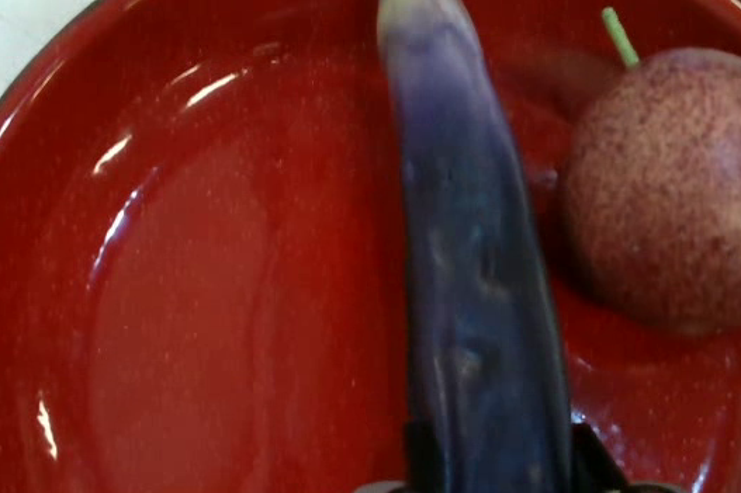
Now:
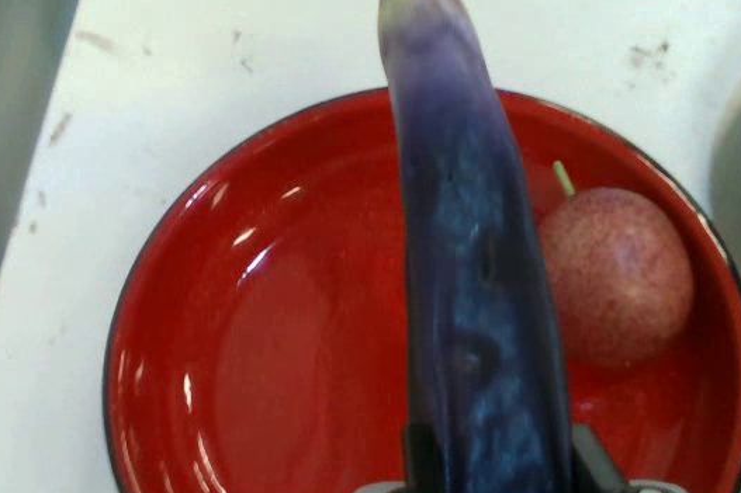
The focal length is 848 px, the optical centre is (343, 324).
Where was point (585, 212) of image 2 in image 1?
[669, 89]
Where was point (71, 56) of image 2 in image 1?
out of view
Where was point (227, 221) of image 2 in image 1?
[89, 118]
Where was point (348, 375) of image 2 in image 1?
[289, 351]
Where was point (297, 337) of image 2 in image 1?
[211, 295]
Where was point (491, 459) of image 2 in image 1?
moved
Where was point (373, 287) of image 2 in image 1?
[322, 214]
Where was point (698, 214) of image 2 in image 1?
out of view
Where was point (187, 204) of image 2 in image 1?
[21, 91]
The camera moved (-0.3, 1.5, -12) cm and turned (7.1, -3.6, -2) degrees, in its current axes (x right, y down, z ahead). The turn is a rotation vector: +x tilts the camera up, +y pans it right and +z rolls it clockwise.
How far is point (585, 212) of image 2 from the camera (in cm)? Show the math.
Same point in image 1: (669, 89)
Lens distortion: small
Corrected for the turn = (669, 89) rotated by (-7.1, 3.6, 2) degrees = (729, 207)
Shift in x = 729 - 585 = 144 px
Pixels from centre = 729 - 343 = 386 px
Depth = (focal length * move right - pixels from centre * move ahead) / shift = (848 * (-0.3) - 386 * (-12)) / 144 = (-254.4 - (-4632)) / 144 = 4377.6 / 144 = 30.4 cm
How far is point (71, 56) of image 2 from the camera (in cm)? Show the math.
Same point in image 1: out of view, so can't triangulate
Depth by eye ≈ 44.7 cm
